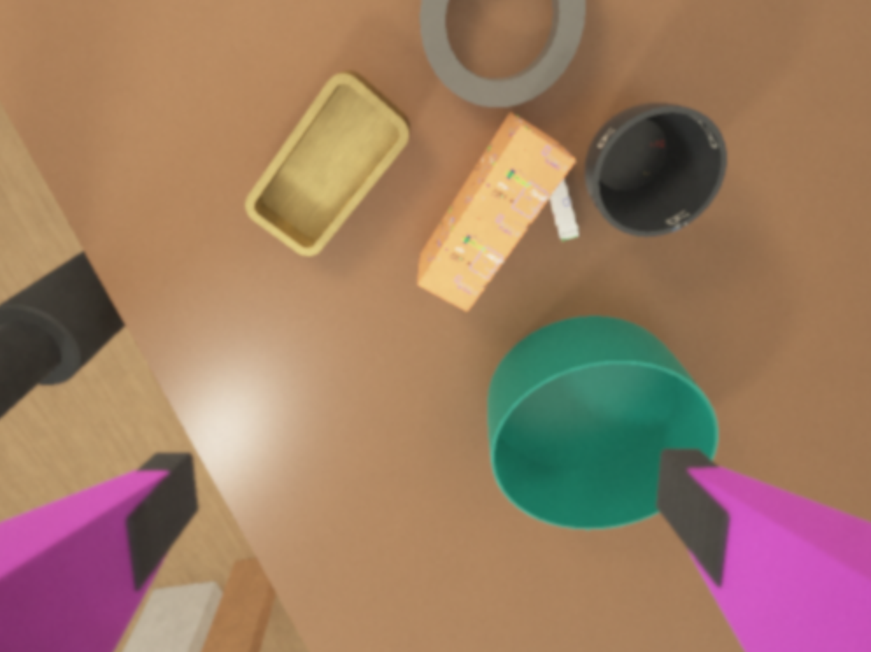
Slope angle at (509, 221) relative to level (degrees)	0 degrees
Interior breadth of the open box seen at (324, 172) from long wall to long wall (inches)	2.2 in
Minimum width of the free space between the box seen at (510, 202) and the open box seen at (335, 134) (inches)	2.3 in
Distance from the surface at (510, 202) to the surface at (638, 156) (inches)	4.7 in
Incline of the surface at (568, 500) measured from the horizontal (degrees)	89 degrees
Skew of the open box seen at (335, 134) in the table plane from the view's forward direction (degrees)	41 degrees
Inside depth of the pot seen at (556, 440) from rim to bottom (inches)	2.9 in
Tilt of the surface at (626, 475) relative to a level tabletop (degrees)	87 degrees
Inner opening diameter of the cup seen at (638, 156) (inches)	3.2 in
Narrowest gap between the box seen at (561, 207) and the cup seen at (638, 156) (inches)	0.7 in
